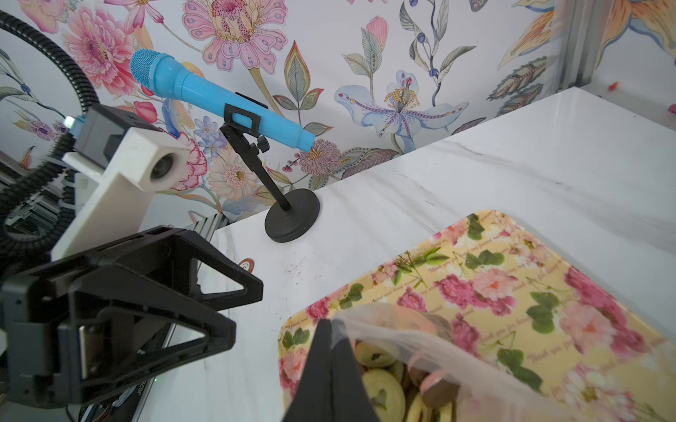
[request] Looking at this photo, what's the depth of the spot at pixel column 445, row 74?
[reply] 399mm
[request] Compute the depth of the spot at pixel column 532, row 315 in camera coordinates.
[reply] 205mm
[request] Camera-wise, the spot at pixel column 362, row 214 or the spot at pixel column 265, row 240, which is closer?
[reply] The spot at pixel column 362, row 214
[request] For the spot at pixel column 339, row 95 and the spot at pixel column 559, row 171, how much farther from the camera is the first?
[reply] 136mm
[request] What's the distance from my viewpoint to the spot at pixel column 602, row 185?
[reply] 251mm
[request] What's the distance between the spot at pixel column 559, row 171 and the spot at pixel column 265, row 240?
[reply] 434mm
